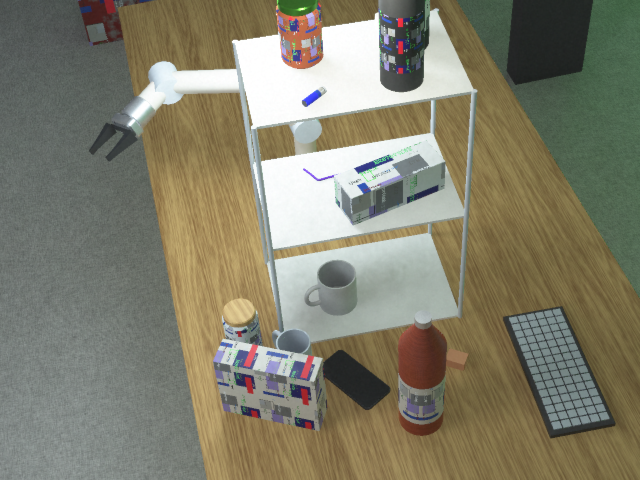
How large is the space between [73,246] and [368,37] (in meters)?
1.769

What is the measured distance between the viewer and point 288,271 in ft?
7.503

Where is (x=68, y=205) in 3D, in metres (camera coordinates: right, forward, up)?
(-0.858, 3.472, 0.118)

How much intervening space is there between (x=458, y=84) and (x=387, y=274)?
24.53 inches

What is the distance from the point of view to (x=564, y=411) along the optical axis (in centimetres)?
197.8

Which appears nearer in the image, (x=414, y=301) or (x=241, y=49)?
(x=241, y=49)

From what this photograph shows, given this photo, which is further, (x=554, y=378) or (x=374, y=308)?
(x=374, y=308)

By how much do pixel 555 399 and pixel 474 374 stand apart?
0.170 meters

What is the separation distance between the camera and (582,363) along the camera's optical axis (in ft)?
6.736

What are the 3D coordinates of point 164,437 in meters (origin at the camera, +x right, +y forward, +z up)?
(-0.429, 2.807, -0.545)

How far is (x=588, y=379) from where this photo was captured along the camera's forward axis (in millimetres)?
2026

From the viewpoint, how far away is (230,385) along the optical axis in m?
1.969

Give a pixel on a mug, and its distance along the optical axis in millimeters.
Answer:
(335, 297), 2147 millimeters

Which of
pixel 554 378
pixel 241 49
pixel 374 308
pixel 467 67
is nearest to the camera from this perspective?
pixel 241 49

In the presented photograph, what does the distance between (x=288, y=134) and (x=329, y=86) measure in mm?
858

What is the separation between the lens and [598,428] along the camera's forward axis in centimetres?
196.1

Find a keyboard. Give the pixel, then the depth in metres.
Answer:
(558, 372), 2.041 metres

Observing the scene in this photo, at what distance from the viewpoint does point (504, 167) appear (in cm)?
248.8

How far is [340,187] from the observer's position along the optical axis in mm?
1935
